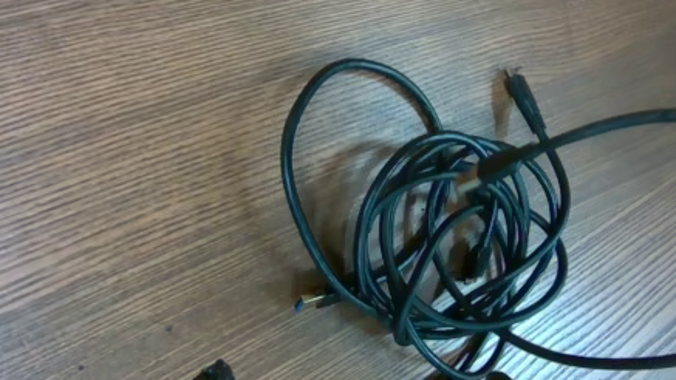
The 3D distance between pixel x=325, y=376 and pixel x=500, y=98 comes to 20 centimetres.
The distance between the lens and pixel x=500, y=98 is 32 centimetres.
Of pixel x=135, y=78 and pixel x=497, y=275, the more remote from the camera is pixel x=497, y=275.
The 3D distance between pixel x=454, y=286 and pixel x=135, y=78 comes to 19 centimetres.
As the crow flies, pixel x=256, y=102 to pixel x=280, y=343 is 12 centimetres.
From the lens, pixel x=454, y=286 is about 28 centimetres away.
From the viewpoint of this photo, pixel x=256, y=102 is 24 centimetres away.
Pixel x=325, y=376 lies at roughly 26 centimetres from the camera.
